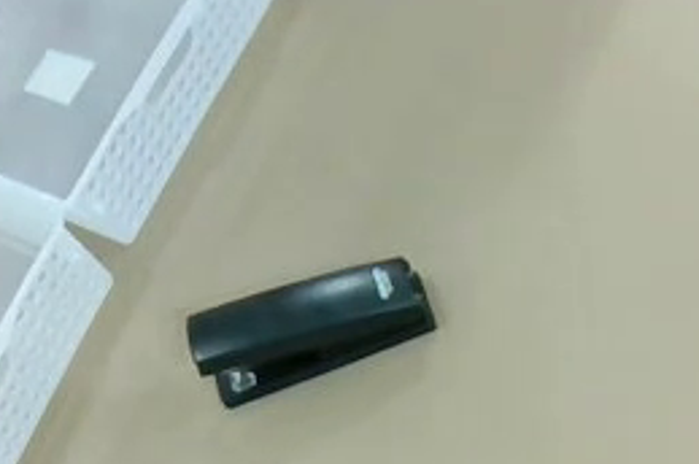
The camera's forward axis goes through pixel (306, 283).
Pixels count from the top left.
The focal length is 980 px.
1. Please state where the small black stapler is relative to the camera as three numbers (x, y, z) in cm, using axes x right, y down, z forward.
(-2.0, 2.8, 46.4)
